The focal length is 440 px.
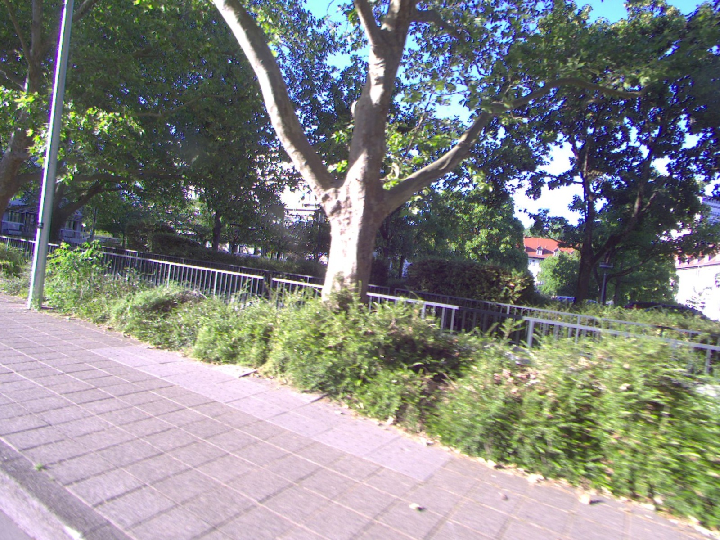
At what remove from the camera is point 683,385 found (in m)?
3.73

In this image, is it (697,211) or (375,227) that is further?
(697,211)

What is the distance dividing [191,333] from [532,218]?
23.2 meters

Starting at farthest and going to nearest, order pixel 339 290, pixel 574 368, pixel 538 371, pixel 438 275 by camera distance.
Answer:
pixel 438 275 → pixel 339 290 → pixel 538 371 → pixel 574 368

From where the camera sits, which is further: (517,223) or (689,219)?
(517,223)

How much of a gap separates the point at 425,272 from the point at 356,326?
730 centimetres

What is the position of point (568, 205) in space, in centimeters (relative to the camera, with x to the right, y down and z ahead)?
(1177, -350, 2459)

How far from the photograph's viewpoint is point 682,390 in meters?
3.65

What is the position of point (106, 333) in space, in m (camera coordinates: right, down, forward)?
(-3.60, 0.87, 6.52)

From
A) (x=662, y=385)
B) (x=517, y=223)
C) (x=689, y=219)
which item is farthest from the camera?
(x=517, y=223)

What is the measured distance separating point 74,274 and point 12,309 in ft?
4.34

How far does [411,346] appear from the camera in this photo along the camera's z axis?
494 centimetres

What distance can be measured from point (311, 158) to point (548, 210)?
22.9 m

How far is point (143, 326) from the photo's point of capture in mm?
6354

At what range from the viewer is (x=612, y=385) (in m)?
3.45

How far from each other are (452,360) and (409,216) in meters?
2.69

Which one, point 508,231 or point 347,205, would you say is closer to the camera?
point 347,205

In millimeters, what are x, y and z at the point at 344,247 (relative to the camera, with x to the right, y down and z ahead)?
(-176, -262, 5457)

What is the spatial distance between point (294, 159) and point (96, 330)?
3789 mm

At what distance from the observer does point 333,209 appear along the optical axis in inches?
217

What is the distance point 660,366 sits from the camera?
3546 mm

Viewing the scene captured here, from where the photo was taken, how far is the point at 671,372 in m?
3.39

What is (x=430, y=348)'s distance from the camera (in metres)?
4.92
